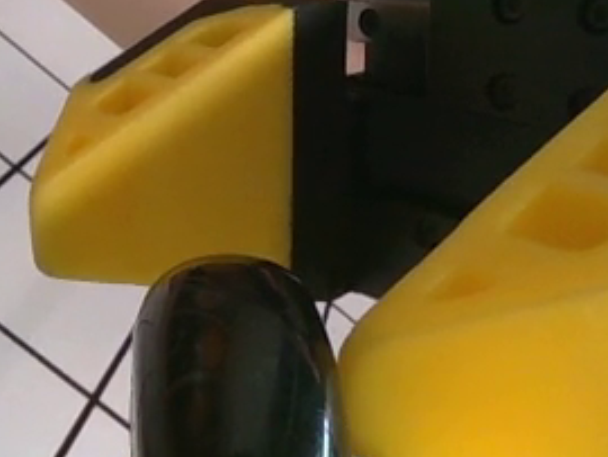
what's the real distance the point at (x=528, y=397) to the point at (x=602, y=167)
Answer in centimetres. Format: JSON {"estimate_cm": 3.1}
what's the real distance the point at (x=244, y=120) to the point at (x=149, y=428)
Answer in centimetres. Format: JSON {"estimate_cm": 8.8}
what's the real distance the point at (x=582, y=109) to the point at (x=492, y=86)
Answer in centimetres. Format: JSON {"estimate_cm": 1.8}
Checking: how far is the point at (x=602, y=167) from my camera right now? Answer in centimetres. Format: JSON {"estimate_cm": 10.7}
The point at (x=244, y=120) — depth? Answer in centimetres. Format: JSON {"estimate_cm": 15.9}
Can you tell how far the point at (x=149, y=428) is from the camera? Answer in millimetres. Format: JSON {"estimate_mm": 79}
